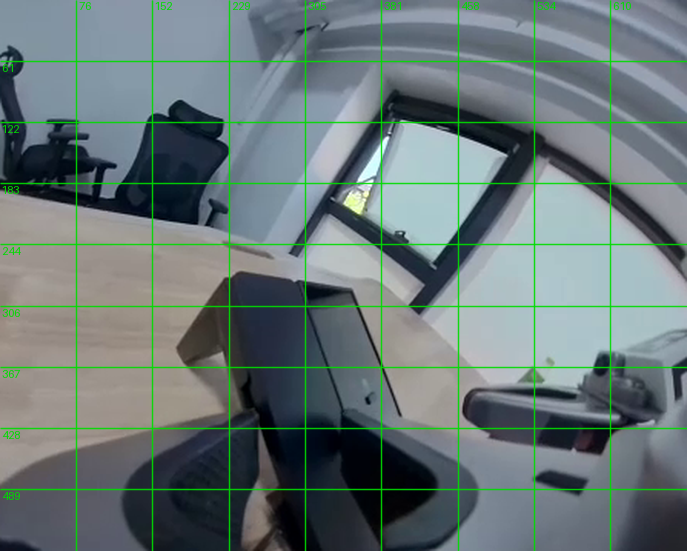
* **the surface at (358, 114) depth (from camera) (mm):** 1307
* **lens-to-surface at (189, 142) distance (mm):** 1058
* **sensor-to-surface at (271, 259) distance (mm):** 449
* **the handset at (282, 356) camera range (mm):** 99
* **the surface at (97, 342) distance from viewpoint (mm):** 101
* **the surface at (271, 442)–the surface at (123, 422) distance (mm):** 91
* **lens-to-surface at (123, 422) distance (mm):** 78
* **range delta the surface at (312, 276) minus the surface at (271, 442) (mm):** 434
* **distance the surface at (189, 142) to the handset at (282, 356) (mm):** 1501
